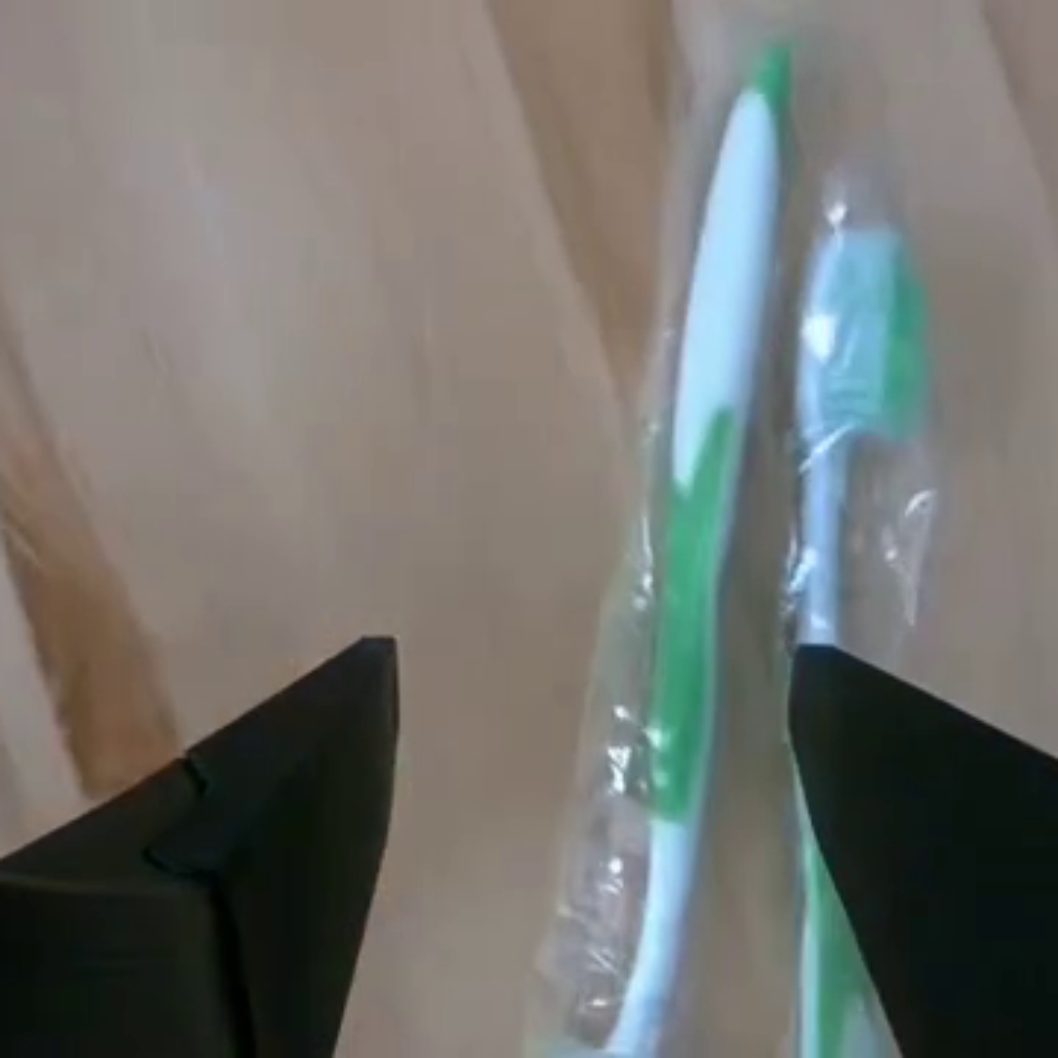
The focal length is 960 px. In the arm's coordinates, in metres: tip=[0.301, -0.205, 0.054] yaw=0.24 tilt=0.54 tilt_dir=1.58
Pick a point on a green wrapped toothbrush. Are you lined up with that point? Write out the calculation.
Green wrapped toothbrush: at (697, 559)
Going straight down, the gripper lands at: (543, 705)
Offset right in the picture ≈ 0.025 m
Offset up in the picture ≈ 0.023 m
Picture right, in the arm's axes = (cos(yaw), sin(yaw)) = (cos(0.24), sin(0.24)) = (0.971, 0.238)
Picture up, in the arm's axes = (-sin(yaw), cos(yaw)) = (-0.238, 0.971)
Move = offset right × picture right + offset up × picture up = 0.025 × (0.971, 0.238) + 0.023 × (-0.238, 0.971) = (0.019, 0.028) m
Goal = tip + move = (0.301, -0.205) + (0.019, 0.028) = (0.320, -0.177) m
Length of the move = √(0.019² + 0.028²) = 0.034 m
Lined up (within 0.02 m)? 0.034 ≥ 0.02, so no
